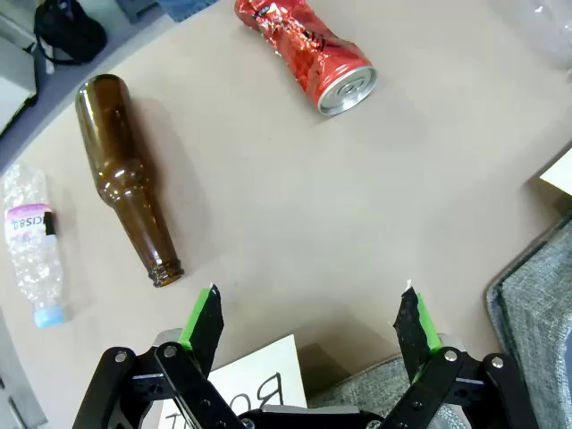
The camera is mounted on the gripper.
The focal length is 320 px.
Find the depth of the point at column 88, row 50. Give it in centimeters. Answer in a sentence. The range from the camera to the point at column 88, row 50 is 123.1 centimeters.
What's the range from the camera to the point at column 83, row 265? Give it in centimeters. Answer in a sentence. The estimated depth of the point at column 83, row 265 from the camera is 27.4 centimeters.
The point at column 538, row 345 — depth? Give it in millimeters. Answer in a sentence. The point at column 538, row 345 appears at a camera distance of 142 millimeters.
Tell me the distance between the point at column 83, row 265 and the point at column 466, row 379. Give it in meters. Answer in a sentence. The Euclidean distance from the point at column 83, row 265 to the point at column 466, row 379 measures 0.320 meters.
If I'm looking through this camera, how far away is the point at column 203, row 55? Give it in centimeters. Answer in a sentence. The point at column 203, row 55 sits 27.4 centimeters from the camera.
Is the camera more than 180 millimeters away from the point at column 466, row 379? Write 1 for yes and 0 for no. 0
